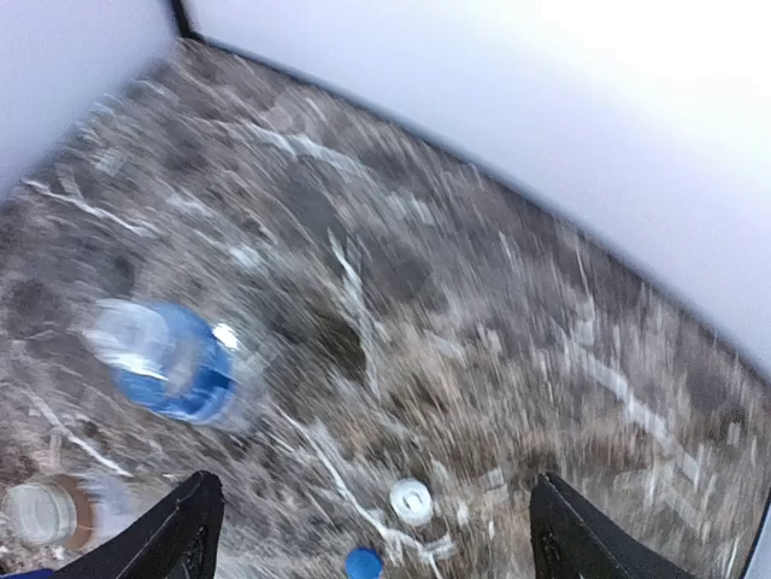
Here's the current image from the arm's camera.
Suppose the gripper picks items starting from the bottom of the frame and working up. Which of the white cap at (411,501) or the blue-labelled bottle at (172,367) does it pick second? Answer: the blue-labelled bottle
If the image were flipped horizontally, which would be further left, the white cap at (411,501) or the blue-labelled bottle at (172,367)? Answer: the white cap
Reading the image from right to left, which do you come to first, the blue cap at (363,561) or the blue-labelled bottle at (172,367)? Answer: the blue cap
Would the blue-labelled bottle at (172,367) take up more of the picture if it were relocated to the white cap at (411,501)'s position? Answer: no
